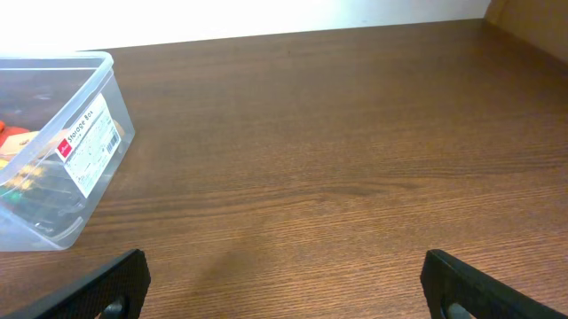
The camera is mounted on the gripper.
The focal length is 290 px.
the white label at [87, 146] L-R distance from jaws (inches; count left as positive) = +6.7
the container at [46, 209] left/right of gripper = left
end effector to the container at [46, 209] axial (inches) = 4.3
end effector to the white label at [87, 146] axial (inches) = 6.2
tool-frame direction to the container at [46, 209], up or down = down
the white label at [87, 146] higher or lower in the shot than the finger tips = higher
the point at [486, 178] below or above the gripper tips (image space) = above
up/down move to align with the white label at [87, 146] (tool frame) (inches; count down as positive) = +0.9
